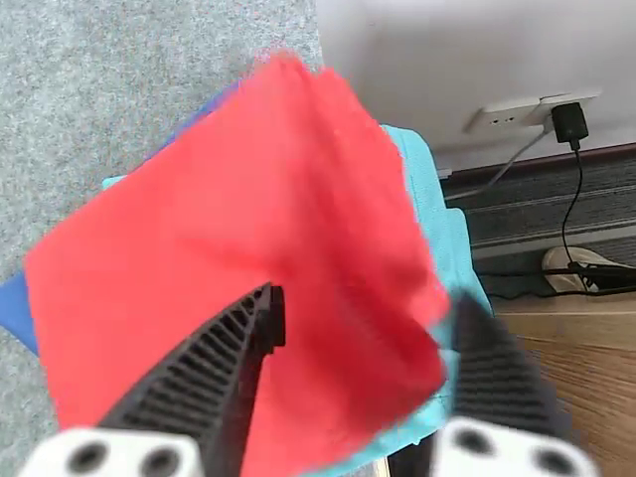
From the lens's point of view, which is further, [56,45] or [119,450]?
[56,45]

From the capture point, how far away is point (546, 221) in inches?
38.66

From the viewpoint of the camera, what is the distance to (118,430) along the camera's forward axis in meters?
0.078

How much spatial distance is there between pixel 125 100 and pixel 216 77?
0.053m

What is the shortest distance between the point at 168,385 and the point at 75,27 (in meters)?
0.249

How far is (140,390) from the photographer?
0.088 m

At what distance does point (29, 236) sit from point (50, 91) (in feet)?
0.270

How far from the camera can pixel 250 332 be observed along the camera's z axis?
0.363 feet

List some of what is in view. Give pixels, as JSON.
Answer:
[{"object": "white wall", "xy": [447, 49]}, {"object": "folded red shirt", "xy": [228, 238]}]

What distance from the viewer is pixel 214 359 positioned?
0.100 m

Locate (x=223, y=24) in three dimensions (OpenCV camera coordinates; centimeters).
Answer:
(-5.0, -11.7, 25.4)

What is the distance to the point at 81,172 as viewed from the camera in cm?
25.0

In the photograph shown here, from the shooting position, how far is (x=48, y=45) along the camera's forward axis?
0.852 feet

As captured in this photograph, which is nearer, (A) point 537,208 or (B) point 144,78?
(B) point 144,78

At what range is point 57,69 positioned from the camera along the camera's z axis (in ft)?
0.846

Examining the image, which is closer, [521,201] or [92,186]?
[92,186]

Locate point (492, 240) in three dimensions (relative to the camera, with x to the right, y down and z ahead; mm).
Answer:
(394, 18, 989)

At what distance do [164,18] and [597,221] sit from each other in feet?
3.310
